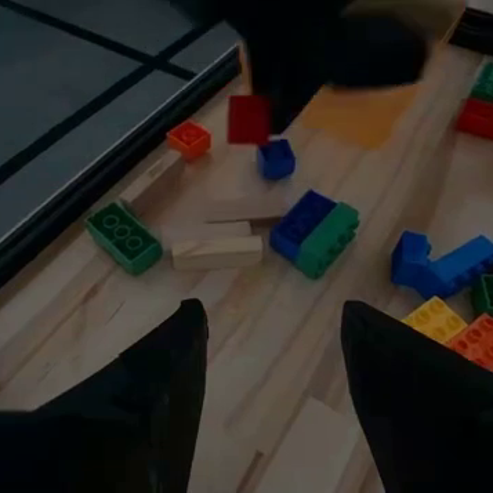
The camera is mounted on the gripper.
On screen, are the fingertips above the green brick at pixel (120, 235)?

No.

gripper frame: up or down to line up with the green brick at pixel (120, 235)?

Down.

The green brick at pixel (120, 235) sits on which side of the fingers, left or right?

Left.

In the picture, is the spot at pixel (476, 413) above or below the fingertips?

Below.

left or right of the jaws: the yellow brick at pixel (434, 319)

Right.

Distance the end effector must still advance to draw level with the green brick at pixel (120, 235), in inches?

10.4 in.

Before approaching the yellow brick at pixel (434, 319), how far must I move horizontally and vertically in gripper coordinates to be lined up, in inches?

Right: 5.3 in, down: 4.2 in.

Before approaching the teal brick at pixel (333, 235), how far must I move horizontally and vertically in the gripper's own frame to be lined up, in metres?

Right: 0.065 m, down: 0.058 m.

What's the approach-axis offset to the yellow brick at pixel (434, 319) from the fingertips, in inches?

7.8 in.

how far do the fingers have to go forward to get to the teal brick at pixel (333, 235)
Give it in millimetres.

248 mm.

